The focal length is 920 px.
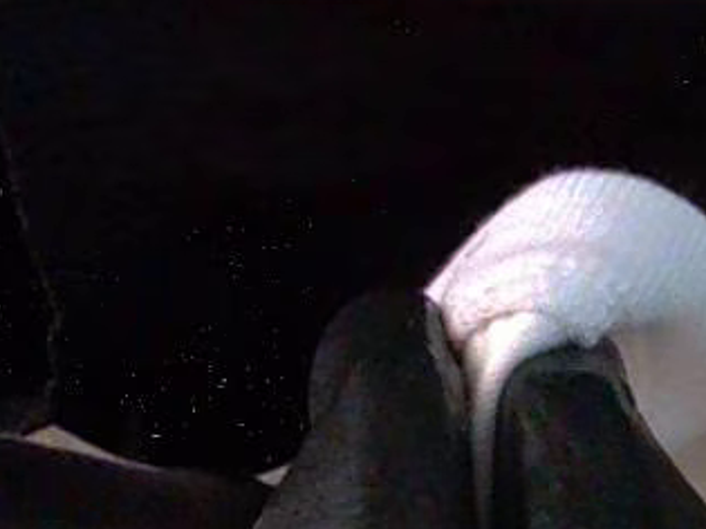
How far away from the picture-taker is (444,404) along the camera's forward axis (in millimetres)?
70

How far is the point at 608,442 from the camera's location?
0.065 m

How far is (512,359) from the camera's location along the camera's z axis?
0.076 m

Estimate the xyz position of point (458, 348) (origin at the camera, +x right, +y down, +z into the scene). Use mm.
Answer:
(9, 7, 80)

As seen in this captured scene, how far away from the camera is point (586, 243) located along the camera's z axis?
86 millimetres

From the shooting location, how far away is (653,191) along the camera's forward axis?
0.090m

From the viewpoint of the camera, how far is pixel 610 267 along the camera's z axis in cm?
8.4

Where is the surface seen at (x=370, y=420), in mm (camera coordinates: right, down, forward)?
(1, 11, 67)

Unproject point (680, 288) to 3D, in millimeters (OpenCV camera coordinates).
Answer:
(32, 2, 89)

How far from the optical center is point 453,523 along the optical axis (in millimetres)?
61

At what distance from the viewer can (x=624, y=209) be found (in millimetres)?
88

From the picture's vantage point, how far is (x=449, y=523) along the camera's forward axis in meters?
0.061
